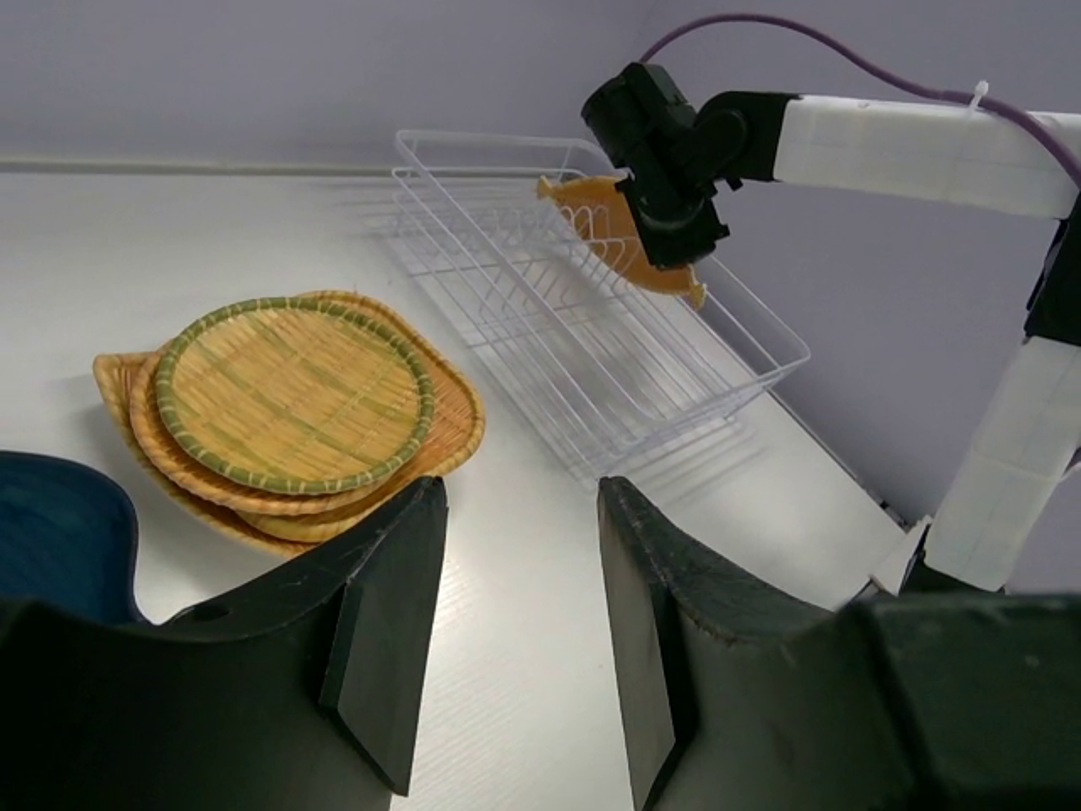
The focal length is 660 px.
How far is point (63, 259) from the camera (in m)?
0.517
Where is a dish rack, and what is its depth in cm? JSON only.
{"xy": [610, 364], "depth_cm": 74.5}
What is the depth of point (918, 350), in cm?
77.5
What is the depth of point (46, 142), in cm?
59.3
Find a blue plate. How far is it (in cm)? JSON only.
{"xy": [70, 527], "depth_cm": 36.8}
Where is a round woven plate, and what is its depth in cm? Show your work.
Location: (294, 396)
Edge pixels: (157, 396), (433, 396)
Size in the image = 433 - 157 = 276 px
Real size ≈ 17.5 cm
Distance from the camera = focal length · real size / size in the image = 660 · 17.5 / 276 = 41.8 cm
